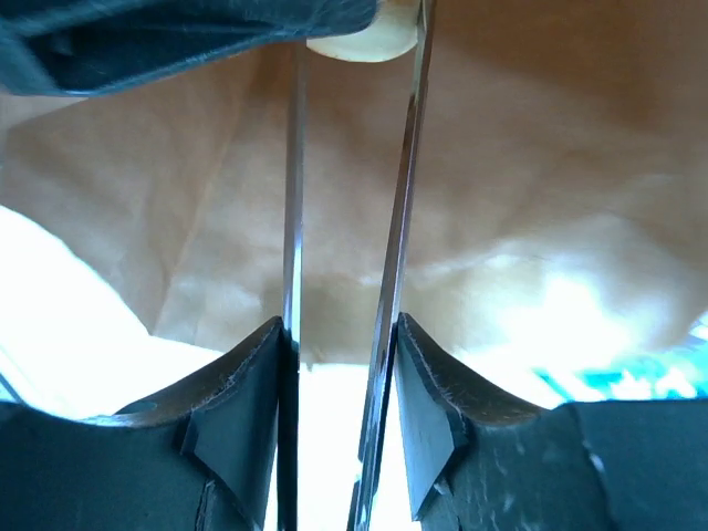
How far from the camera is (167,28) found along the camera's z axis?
0.10 metres

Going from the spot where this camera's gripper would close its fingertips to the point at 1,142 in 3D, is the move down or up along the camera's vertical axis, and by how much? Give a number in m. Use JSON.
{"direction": "up", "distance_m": 0.063}

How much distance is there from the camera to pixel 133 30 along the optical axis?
99mm

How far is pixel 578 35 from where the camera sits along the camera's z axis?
0.576 ft

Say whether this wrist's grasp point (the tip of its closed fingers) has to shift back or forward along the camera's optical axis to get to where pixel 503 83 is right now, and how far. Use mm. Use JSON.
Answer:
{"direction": "forward", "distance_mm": 35}

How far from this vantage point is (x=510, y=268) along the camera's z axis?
9.55 inches

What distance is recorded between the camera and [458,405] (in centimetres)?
7.4

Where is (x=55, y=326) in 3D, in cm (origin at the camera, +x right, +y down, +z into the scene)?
(-23.8, 4.6, 34.2)

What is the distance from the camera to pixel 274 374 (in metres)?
0.09

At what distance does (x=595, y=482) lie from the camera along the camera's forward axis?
3.1cm

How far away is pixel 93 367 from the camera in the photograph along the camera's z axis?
330 mm

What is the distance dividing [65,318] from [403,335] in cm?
33.3

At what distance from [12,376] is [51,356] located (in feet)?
0.11

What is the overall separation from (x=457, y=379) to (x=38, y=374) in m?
0.37

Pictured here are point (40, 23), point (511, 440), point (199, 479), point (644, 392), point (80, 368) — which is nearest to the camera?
point (511, 440)

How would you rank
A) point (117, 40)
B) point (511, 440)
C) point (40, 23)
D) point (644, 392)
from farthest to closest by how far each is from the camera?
point (644, 392) > point (117, 40) > point (40, 23) > point (511, 440)

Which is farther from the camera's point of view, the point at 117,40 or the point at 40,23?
the point at 117,40

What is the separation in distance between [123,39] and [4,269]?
358mm

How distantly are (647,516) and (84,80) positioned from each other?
4.79 inches

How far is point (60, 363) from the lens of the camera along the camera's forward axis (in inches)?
13.17

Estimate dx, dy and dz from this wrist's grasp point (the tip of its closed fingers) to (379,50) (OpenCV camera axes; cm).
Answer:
(1.3, -9.4, 0.0)

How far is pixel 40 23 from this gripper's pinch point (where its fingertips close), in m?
0.11

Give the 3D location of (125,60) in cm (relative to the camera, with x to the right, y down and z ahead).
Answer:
(-5.4, -4.8, 10.0)

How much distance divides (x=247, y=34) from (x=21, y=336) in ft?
1.17

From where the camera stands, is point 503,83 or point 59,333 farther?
point 59,333

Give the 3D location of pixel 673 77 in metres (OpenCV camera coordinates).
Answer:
(0.131, -0.079, 0.179)

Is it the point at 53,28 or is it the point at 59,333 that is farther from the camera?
the point at 59,333
